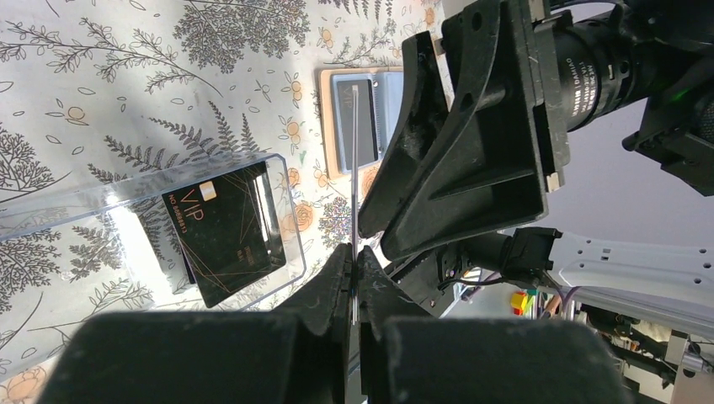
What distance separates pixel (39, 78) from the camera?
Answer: 19.4 cm.
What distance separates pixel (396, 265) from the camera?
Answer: 47.2 cm.
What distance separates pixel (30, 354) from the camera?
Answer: 20.7 cm.
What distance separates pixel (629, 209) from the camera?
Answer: 71.5 cm.
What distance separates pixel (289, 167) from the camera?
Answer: 32.6 cm.
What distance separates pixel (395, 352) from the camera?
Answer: 3.3 cm.
